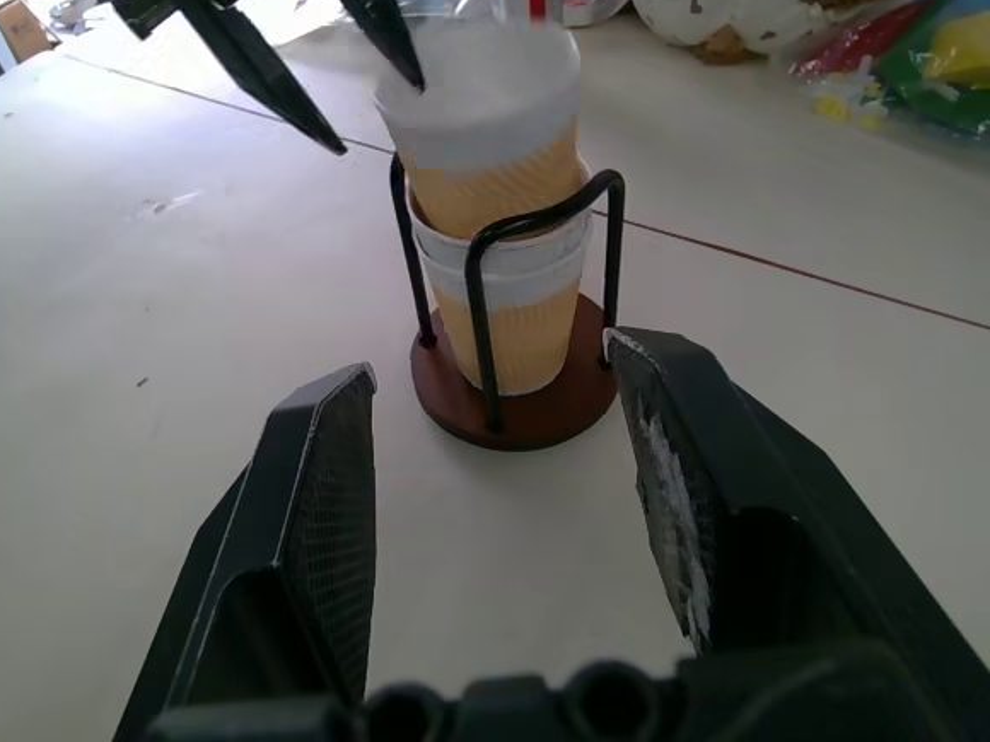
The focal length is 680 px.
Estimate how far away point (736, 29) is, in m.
0.472
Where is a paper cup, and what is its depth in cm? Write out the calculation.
Position in the image: (487, 140)
Opposite edges: (398, 152), (577, 81)
Size in the image = √((577 − 398)² + (152 − 81)²) = 193 px
Physical size ≈ 5.9 cm
Depth = focal length × physical size / size in the image = 680 × 5.9 / 193 = 20.8 cm
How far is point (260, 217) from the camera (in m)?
0.436
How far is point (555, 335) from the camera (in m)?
0.281
